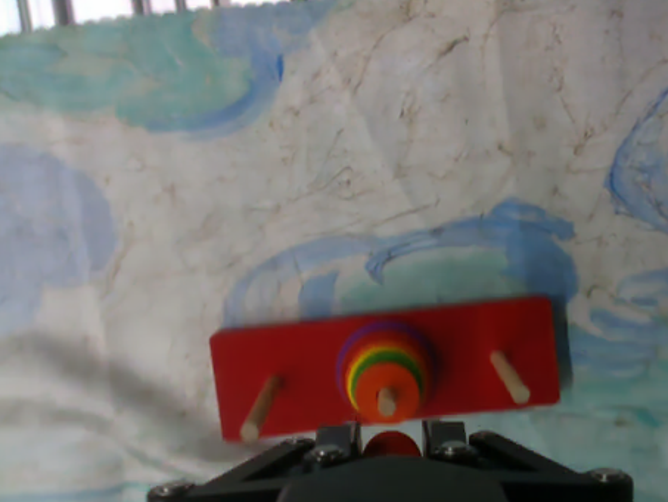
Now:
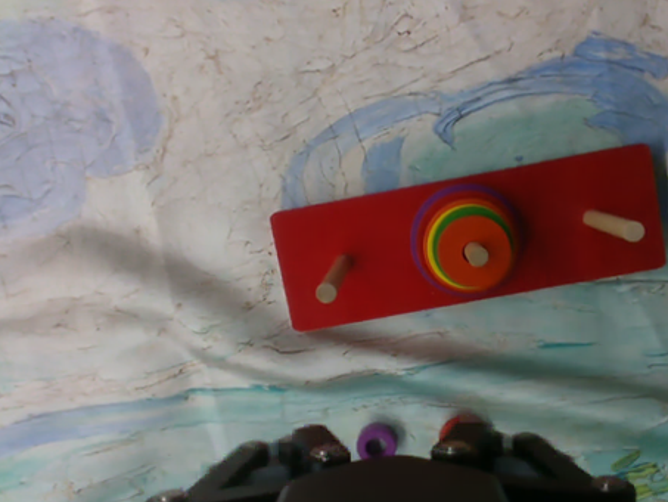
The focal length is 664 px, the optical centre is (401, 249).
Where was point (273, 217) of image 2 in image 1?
[212, 338]
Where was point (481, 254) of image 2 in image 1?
[389, 406]
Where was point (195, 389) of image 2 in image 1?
[129, 482]
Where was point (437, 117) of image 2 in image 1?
[368, 257]
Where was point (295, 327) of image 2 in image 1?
[225, 439]
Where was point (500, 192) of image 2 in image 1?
[418, 330]
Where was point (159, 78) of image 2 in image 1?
[118, 205]
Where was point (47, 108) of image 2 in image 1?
[11, 223]
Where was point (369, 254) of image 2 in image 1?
[298, 377]
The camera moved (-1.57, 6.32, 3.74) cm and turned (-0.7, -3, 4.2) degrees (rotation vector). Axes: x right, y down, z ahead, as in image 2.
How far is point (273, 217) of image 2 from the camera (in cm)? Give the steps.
Same point in image 1: (212, 338)
Lens distortion: small
With the camera's turn undone = (212, 338) rotated by (0.7, 3, -4.2) degrees = (256, 341)
Disparity in y = 341 − 217 = 124 px
Pixels from centre = 341 − 249 = 92 px
Depth = (focal length × move down − pixels from centre × move ahead) / disparity = (664 × 6.32 − 92 × 3.74) / 124 = (4196.48 − 344.08) / 124 = 3852.4 / 124 = 31.1 cm
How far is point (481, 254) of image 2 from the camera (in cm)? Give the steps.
Same point in image 1: (389, 406)
Lens distortion: small
With the camera's turn undone = (389, 406) rotated by (0.7, 3, -4.2) degrees = (435, 397)
Disparity in y = 397 − 254 = 143 px
Pixels from centre = 397 − 249 = 148 px
Depth = (focal length × move down − pixels from centre × move ahead) / disparity = (664 × 6.32 − 148 × 3.74) / 143 = (4196.48 − 553.52) / 143 = 3642.96 / 143 = 25.5 cm
